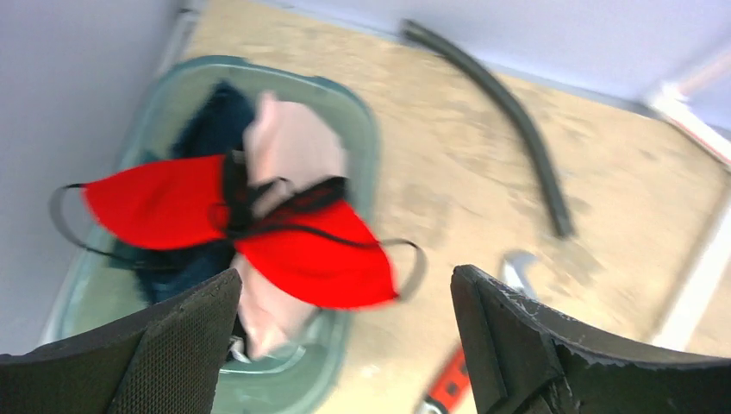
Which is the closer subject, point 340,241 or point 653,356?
point 653,356

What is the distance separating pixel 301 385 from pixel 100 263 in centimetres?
22.1

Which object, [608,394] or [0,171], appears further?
[0,171]

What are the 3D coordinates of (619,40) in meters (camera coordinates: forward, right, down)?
(0.510, 0.346, -0.237)

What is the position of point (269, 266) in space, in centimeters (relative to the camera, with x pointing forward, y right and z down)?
(29.9, -8.2, 4.5)

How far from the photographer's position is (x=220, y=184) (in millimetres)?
343

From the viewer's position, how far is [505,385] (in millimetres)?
108

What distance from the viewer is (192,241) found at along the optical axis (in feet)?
1.022

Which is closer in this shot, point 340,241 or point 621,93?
point 340,241

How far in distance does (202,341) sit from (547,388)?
0.098 meters

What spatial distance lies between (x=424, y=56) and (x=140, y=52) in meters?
0.387

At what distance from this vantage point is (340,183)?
1.213ft

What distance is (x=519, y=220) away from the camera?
50.8 centimetres

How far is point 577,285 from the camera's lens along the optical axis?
0.498 m

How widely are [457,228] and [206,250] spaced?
30.8cm

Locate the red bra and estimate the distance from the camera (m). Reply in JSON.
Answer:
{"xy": [234, 224], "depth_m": 0.314}

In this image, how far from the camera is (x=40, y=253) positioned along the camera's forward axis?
38.2 cm

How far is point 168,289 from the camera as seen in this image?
31.4 cm

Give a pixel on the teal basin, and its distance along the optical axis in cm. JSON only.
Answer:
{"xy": [362, 146], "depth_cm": 41.3}
